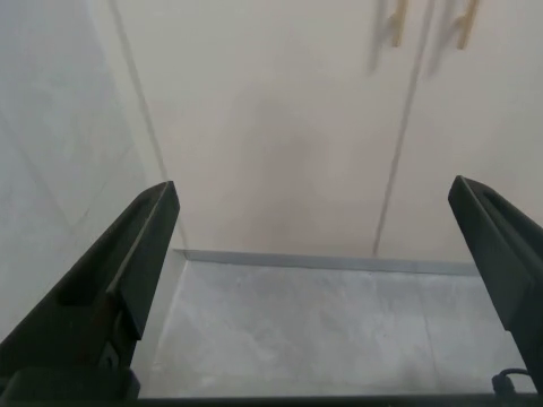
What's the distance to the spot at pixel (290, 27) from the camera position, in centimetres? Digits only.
46.6

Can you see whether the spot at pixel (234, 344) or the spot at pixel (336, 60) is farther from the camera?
spot at pixel (234, 344)

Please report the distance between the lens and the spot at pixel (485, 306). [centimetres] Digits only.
78.1

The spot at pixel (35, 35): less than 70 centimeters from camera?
yes

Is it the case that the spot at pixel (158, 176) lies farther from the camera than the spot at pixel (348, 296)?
no

